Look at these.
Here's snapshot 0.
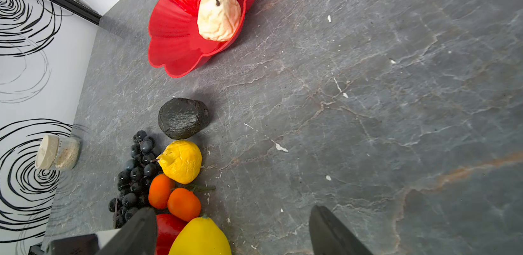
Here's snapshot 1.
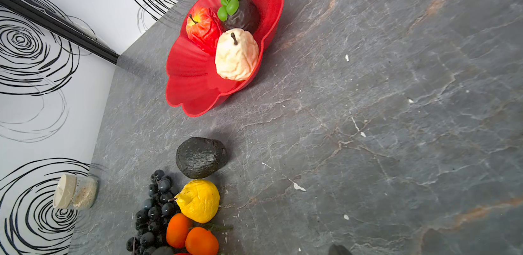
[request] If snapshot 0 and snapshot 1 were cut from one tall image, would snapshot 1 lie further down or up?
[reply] up
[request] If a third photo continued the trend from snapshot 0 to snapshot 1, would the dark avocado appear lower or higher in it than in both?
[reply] lower
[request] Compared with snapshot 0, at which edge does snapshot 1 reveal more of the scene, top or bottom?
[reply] top
